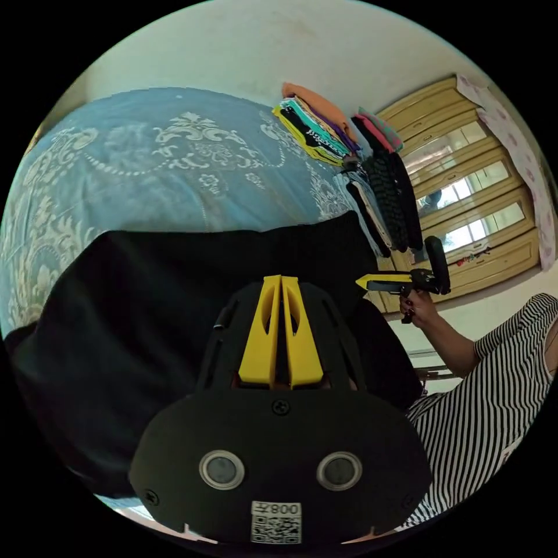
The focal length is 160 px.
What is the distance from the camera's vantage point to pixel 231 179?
37.2 cm

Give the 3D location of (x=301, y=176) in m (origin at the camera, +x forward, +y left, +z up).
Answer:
(0.591, -0.077, 0.440)

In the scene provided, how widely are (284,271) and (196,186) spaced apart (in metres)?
0.284

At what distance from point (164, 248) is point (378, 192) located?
90.0 cm

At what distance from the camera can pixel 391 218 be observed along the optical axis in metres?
0.692

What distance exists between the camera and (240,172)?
0.400m

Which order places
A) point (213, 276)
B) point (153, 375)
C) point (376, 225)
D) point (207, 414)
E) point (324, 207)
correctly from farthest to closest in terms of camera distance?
point (376, 225) > point (324, 207) > point (213, 276) > point (153, 375) > point (207, 414)

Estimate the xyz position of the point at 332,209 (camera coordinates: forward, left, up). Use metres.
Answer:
(0.655, -0.216, 0.321)

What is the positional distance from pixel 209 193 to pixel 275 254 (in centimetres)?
21.2

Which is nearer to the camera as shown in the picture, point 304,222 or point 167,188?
point 167,188

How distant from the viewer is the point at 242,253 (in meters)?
0.299

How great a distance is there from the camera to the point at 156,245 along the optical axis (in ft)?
0.709

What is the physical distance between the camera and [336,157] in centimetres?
86.9

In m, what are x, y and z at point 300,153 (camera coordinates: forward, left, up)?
(0.673, -0.088, 0.657)

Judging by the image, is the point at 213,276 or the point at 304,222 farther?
the point at 304,222

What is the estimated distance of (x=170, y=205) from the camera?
26.3cm

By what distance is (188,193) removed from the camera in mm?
292

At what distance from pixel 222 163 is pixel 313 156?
627 millimetres

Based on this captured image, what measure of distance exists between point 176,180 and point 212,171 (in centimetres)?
10.4

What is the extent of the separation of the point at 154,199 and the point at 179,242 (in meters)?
0.130

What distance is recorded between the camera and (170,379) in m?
0.175

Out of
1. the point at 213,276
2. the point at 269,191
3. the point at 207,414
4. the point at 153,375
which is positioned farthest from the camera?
the point at 269,191

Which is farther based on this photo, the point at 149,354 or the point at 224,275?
the point at 224,275
